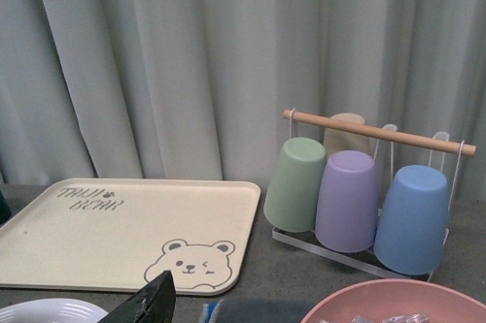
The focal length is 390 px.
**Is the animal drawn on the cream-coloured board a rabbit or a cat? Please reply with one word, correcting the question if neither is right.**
Bear

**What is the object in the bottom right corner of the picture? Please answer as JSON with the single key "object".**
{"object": "pink bowl"}

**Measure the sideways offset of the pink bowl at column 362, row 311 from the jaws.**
About 5.4cm to the right, I think.

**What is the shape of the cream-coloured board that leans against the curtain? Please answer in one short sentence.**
The board is rectangular with rounded corners.

